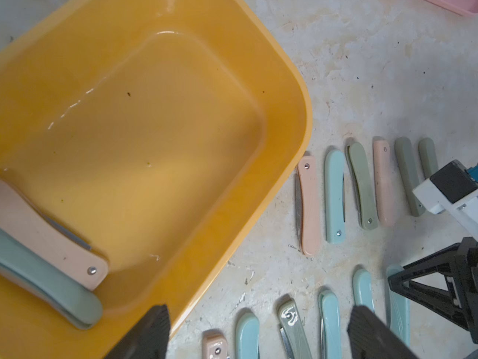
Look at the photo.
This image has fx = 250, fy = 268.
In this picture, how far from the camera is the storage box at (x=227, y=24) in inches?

7.5 inches.

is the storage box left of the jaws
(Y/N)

Y.

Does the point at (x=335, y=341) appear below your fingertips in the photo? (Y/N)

Y.

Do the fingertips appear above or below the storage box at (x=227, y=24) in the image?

Below.

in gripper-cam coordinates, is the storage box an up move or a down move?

Up.

